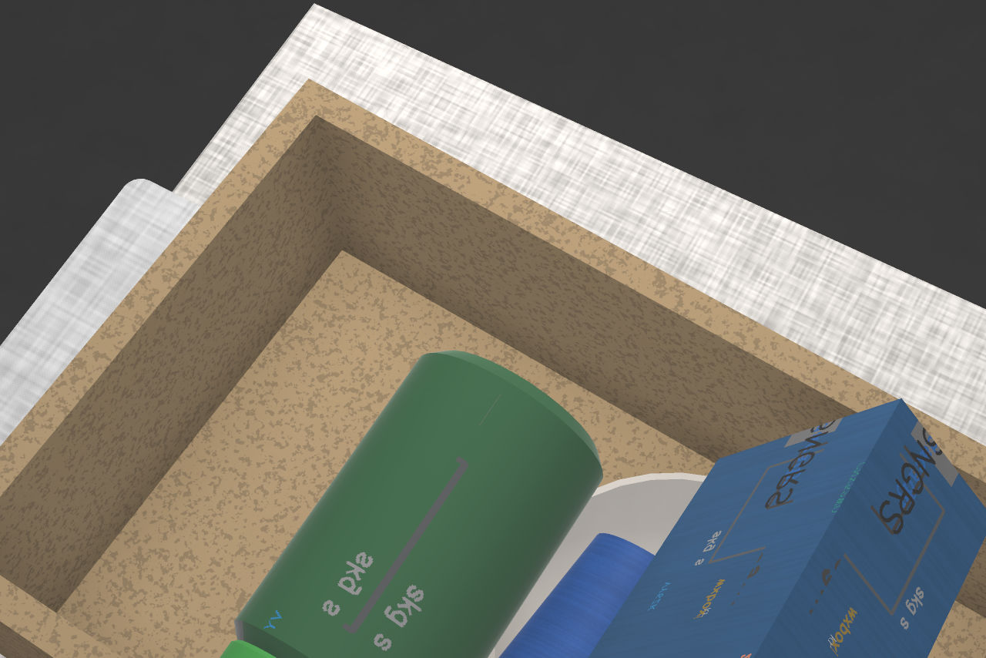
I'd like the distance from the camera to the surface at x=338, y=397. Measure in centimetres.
81.1

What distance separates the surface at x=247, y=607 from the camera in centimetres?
62.1

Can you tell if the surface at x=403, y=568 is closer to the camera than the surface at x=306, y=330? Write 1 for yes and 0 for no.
1

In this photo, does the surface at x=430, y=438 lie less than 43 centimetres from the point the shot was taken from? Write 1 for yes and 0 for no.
0

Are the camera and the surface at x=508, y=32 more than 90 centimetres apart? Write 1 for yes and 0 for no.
1

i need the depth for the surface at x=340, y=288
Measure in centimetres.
83.8

